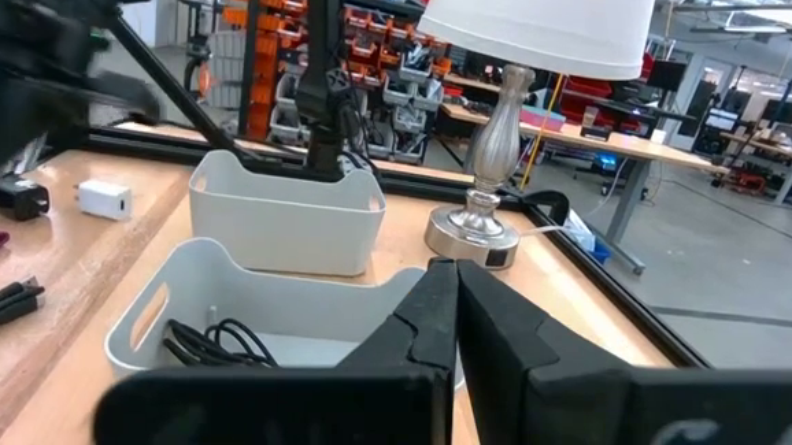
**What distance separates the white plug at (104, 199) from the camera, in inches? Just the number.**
18

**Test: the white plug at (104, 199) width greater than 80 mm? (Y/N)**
N

